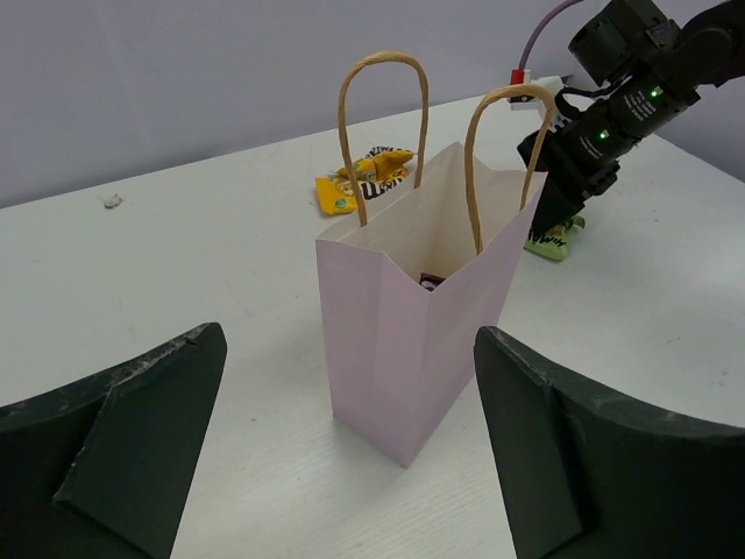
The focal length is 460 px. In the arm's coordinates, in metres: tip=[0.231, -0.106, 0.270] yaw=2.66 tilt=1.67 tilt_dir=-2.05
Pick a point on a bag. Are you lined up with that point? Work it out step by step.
Bag: pixel (399, 338)
Going straight down, the gripper lands at: (347, 556)
Offset right in the picture ≈ 0.029 m
Offset up in the picture ≈ 0.077 m
Picture right, in the arm's axes = (cos(yaw), sin(yaw)) = (cos(2.66), sin(2.66)) = (-0.886, 0.463)
Picture up, in the arm's axes = (-sin(yaw), cos(yaw)) = (-0.463, -0.886)
Move = offset right × picture right + offset up × picture up = 0.029 × (-0.886, 0.463) + 0.077 × (-0.463, -0.886) = (-0.061, -0.055) m
New position = tip + move = (0.231, -0.106) + (-0.061, -0.055) = (0.170, -0.161) m
Distance to move = √((-0.061)² + (-0.055)²) = 0.082 m
Lined up (within 0.02 m)? 0.082 ≥ 0.02, so no
